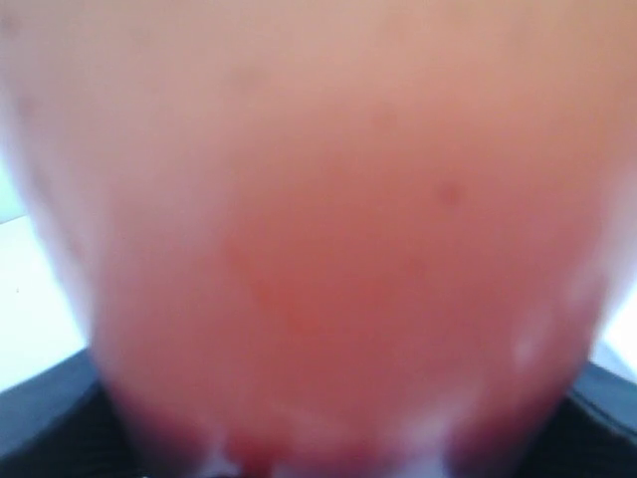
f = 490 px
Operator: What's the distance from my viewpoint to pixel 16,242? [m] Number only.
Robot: 0.481
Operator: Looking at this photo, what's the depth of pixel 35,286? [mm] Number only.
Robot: 425
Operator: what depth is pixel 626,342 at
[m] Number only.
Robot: 0.287
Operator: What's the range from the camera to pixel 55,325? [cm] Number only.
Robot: 38.3
